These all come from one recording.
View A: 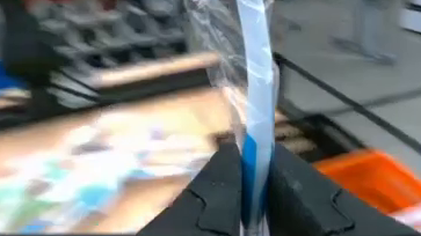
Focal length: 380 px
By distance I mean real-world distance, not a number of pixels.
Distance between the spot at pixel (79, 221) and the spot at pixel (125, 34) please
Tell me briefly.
Approximately 1934 millimeters.

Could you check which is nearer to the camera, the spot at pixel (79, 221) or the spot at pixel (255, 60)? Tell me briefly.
Should be the spot at pixel (255, 60).

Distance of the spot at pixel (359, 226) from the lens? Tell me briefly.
The depth is 61 millimeters.

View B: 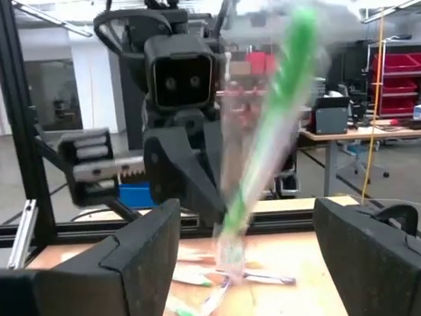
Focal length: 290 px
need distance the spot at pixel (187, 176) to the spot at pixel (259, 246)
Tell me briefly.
Somewhere around 446 millimeters.

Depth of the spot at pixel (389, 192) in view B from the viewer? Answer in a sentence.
The camera is 2910 millimeters from the spot at pixel (389, 192) in view B.

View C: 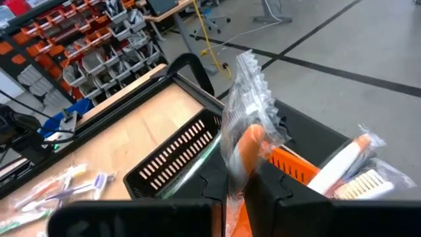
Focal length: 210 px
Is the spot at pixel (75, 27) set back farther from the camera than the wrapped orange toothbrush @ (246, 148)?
Yes.

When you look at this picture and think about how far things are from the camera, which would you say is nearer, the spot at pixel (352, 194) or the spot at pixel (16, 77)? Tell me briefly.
The spot at pixel (352, 194) is closest.

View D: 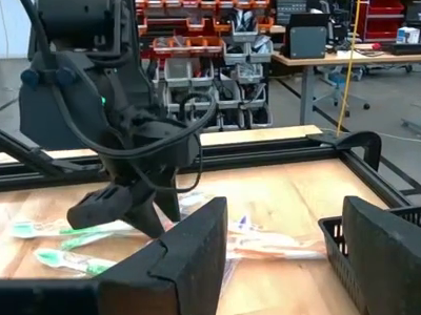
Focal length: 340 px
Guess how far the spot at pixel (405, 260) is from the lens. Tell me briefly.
I'd estimate 66 millimeters.

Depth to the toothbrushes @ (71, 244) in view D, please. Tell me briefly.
It's 447 millimeters away.

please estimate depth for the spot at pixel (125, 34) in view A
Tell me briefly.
That's 2222 millimeters.

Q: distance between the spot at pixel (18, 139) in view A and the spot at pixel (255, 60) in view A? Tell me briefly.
About 605 millimeters, straight-line.

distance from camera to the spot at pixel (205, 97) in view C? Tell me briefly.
I'd estimate 411 millimeters.

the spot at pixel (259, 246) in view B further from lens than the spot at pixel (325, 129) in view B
No.

